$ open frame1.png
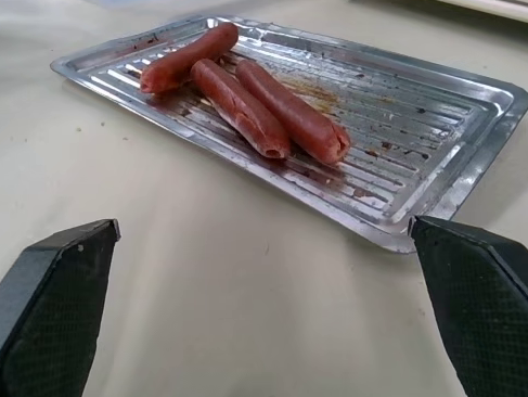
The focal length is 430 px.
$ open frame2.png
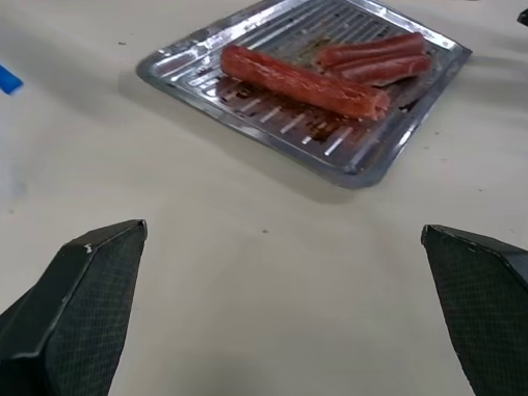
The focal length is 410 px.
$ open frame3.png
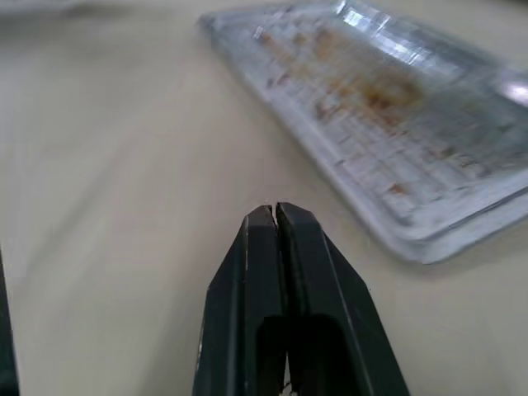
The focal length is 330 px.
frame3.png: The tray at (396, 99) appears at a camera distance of 7.5 in.
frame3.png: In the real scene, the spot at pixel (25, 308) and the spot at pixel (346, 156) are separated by 5.3 in, point to point.
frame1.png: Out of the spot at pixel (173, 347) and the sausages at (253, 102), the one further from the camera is the sausages at (253, 102).
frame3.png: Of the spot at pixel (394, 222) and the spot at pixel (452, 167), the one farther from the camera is the spot at pixel (452, 167).
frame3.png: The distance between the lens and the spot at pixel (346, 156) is 6.0 in.
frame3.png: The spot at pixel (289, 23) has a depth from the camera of 10.1 in.
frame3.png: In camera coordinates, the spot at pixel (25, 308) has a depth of 3.8 in.
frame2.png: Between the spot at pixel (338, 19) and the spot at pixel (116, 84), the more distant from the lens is the spot at pixel (338, 19).
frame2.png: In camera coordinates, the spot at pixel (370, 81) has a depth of 10.1 in.
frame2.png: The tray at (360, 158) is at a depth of 8.6 in.
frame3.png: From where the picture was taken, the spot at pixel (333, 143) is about 6.2 in away.
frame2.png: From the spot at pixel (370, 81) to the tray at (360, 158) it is 2.6 in.
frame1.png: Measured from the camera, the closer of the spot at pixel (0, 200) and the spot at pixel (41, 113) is the spot at pixel (0, 200).
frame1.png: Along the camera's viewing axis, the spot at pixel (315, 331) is 5.0 in out.
